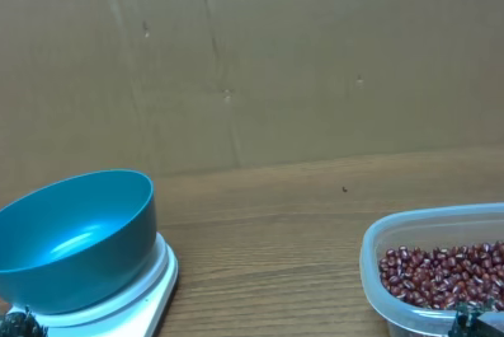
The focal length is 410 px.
Q: To bring the white scale seen at <102, 336> over to the teal-blue bowl seen at <62, 235>, does the robot need to move it down or up in the image?
A: up
Q: fingertips to the left of the white scale seen at <102, 336>?
A: no
Q: Based on the image, should the gripper go left or right to retreat from the teal-blue bowl seen at <62, 235>?
A: right
